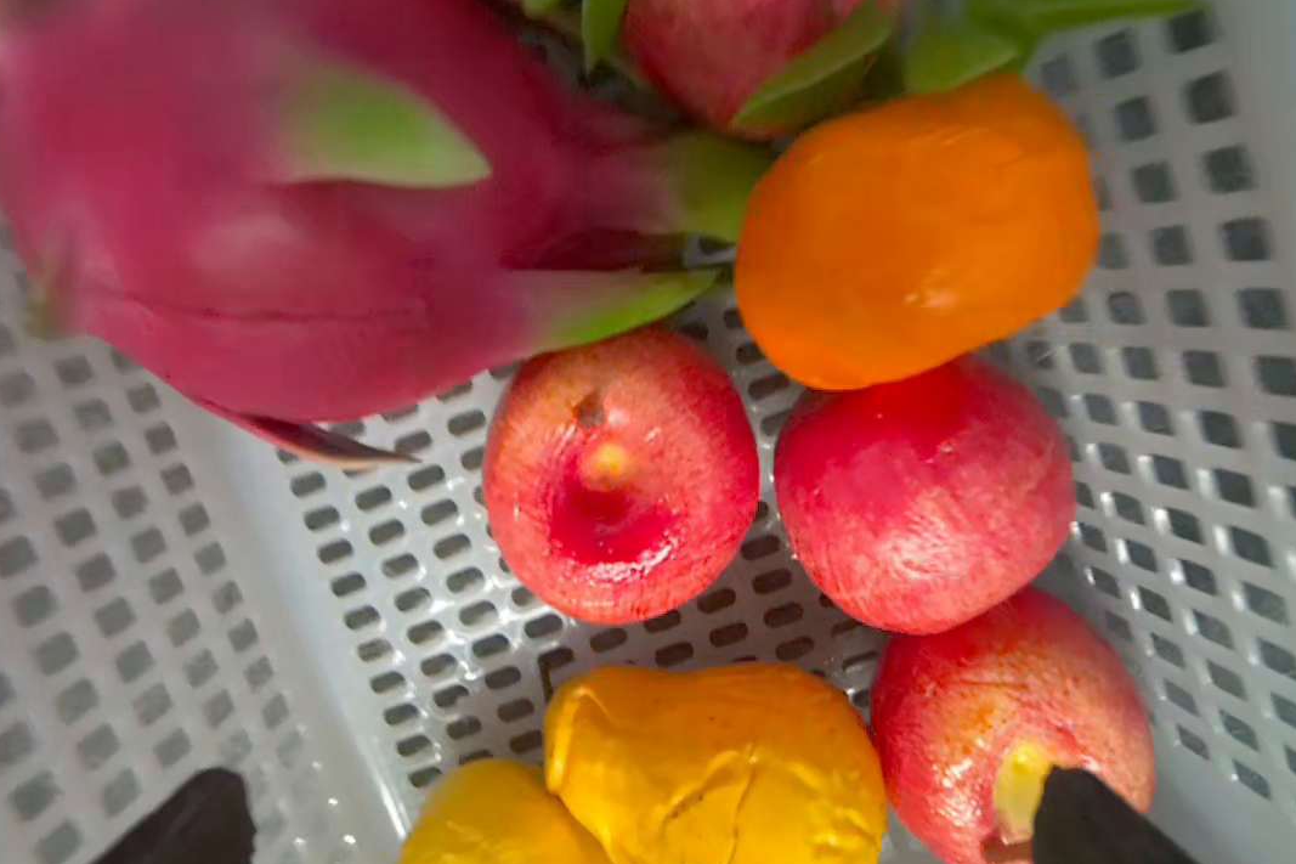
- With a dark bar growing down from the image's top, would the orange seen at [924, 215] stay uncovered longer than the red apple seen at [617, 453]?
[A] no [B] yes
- A
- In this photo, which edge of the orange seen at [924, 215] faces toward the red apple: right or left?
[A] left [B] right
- A
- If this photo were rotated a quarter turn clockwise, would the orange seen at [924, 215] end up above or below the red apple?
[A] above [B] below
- B
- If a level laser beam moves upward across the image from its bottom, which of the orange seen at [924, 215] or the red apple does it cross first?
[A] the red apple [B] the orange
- A
